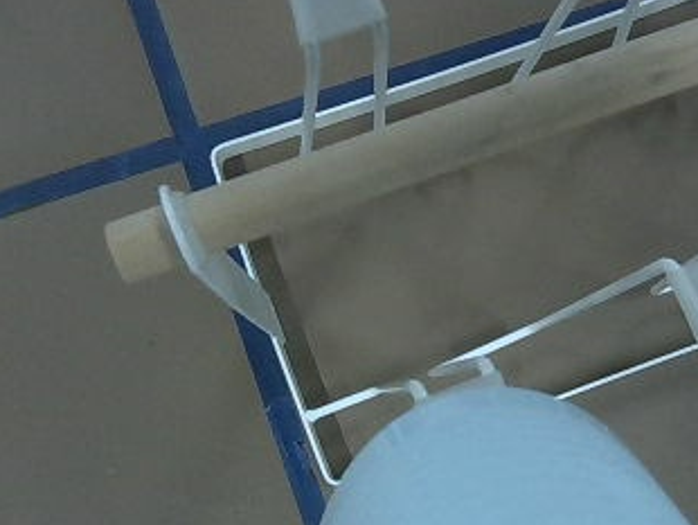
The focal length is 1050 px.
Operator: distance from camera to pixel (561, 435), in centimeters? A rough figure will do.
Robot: I'd estimate 17 centimeters.
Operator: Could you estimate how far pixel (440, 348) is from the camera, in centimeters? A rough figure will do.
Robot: Roughly 38 centimeters from the viewpoint.
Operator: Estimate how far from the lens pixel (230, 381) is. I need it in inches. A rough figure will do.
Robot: Roughly 15 inches.
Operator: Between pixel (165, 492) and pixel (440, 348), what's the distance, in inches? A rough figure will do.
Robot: Estimated: 4 inches.
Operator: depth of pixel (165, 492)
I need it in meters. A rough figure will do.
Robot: That's 0.38 meters.
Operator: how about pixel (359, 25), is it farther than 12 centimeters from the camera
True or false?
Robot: true
